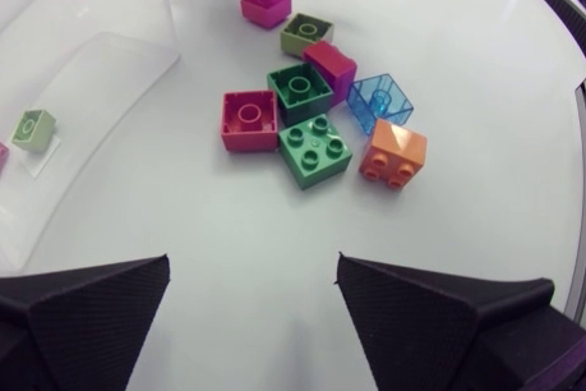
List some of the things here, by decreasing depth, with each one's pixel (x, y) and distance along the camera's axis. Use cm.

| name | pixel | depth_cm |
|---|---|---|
| green toy brick | [301, 31] | 19.1 |
| translucent blue toy brick | [370, 100] | 16.9 |
| green toy brick | [301, 91] | 16.9 |
| magenta toy brick | [249, 120] | 16.4 |
| magenta toy brick | [337, 70] | 16.2 |
| green toy brick | [313, 151] | 15.2 |
| orange toy brick | [395, 155] | 13.8 |

